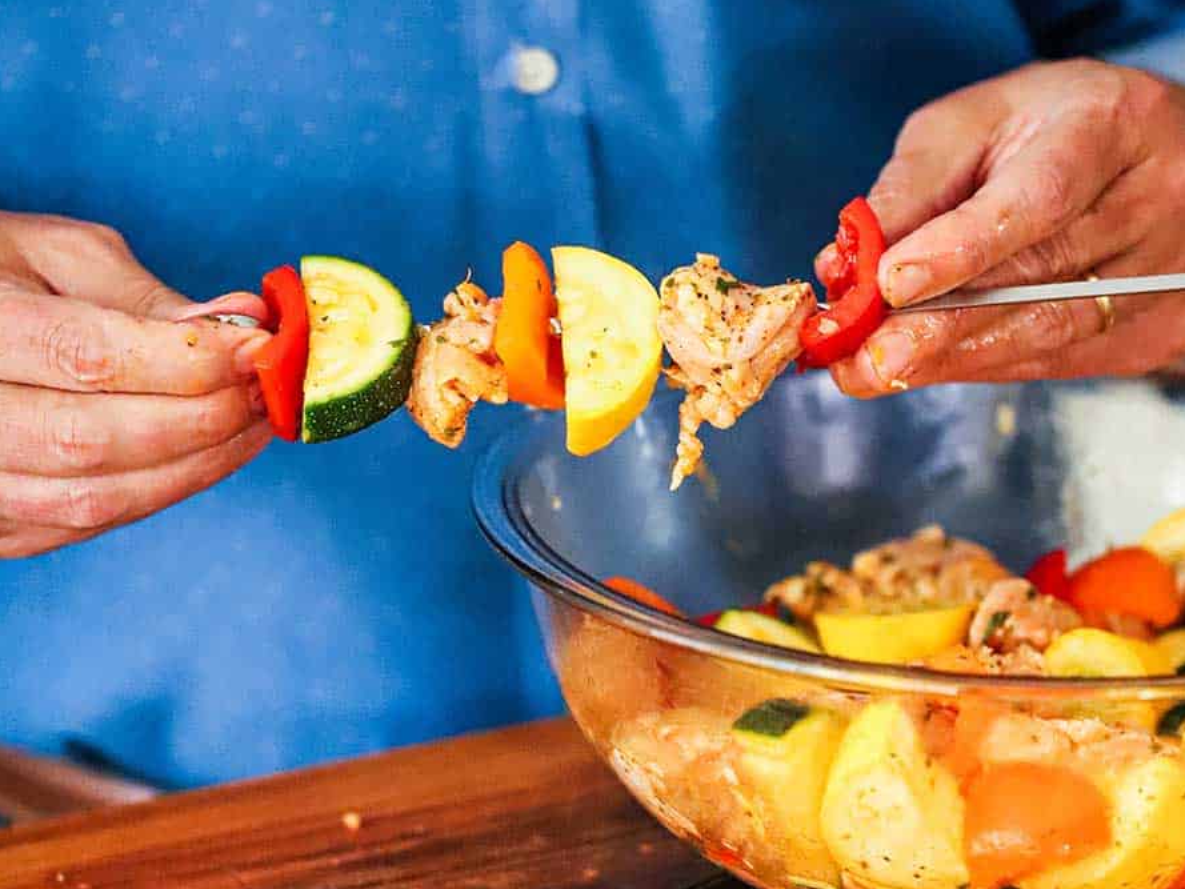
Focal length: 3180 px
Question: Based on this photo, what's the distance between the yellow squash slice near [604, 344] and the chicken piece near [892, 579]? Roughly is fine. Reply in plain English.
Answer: ~14 centimeters

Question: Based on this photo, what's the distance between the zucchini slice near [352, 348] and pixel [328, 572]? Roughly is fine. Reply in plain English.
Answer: ~22 centimeters

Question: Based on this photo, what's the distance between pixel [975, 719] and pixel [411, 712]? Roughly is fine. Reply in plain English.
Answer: ~32 centimeters

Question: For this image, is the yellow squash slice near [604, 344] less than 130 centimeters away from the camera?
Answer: yes

